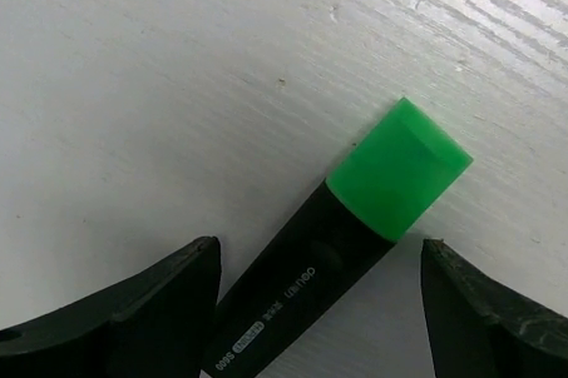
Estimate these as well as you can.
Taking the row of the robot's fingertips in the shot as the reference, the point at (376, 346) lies below it.
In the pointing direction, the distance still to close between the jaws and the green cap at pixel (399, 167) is 0.7 cm.
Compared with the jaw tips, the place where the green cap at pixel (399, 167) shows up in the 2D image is higher.
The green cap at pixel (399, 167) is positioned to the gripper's right.
